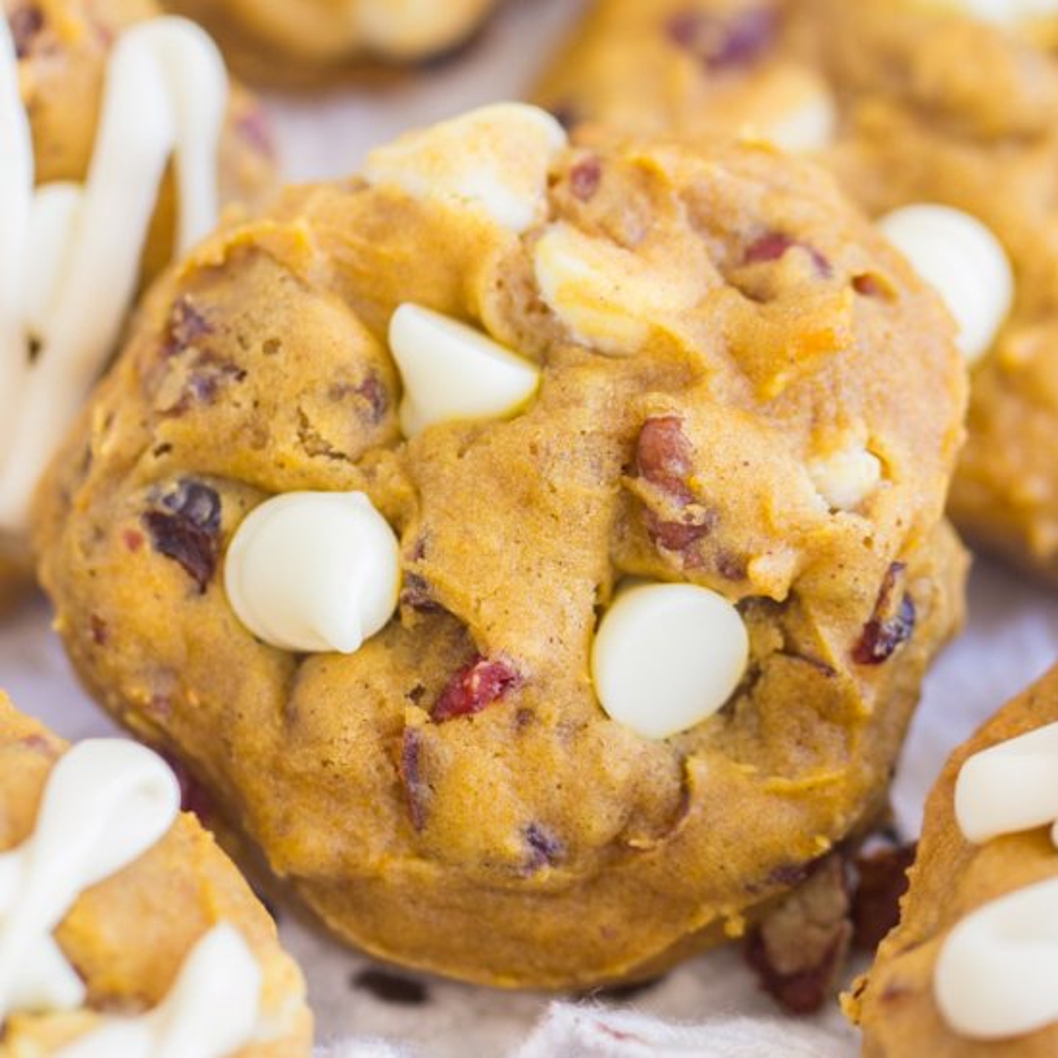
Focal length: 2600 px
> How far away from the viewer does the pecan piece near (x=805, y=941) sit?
6.7 inches.
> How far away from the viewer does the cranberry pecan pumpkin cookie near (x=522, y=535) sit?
6.2 inches.
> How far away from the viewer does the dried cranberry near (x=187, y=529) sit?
6.4 inches.
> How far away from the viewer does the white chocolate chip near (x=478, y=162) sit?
6.6 inches.
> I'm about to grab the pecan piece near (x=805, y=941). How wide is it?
0.2 inches.
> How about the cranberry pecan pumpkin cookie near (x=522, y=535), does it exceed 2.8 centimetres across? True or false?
True.
